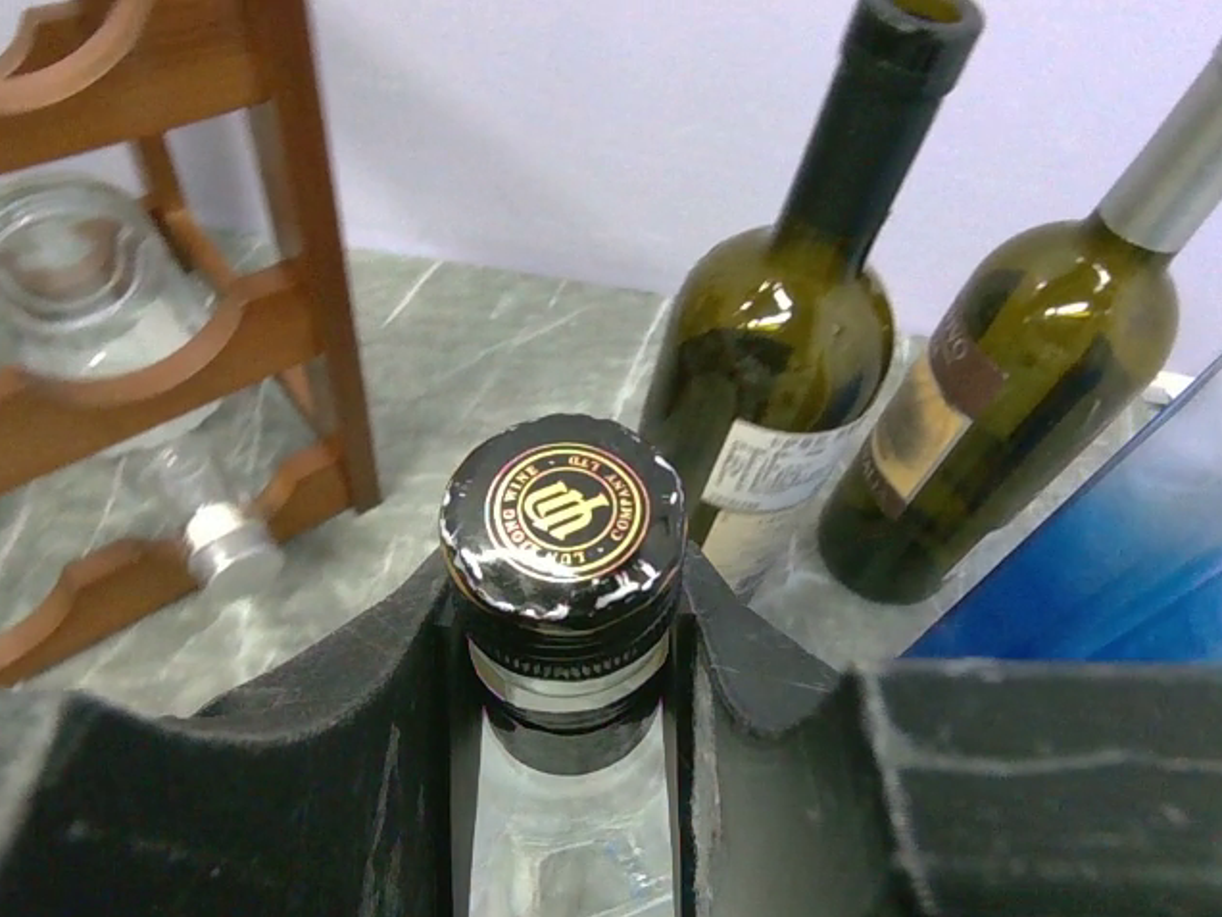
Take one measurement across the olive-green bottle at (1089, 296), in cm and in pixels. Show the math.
Physical span ≈ 6.7 cm
Edge pixels: (1027, 231), (1161, 370)
Span in pixels = √((1161 − 1027)² + (370 − 231)²) = 193 px
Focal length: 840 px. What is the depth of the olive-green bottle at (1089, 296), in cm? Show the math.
Distance from the camera = focal length × physical span ÷ span in pixels = 840 × 6.7 ÷ 193 = 29.2 cm
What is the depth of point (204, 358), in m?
0.29
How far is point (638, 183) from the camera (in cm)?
49.4
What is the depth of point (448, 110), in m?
0.46
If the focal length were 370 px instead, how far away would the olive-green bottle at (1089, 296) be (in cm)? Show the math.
Distance from the camera = focal length × physical span ÷ span in pixels = 370 × 6.7 ÷ 193 = 12.8 cm
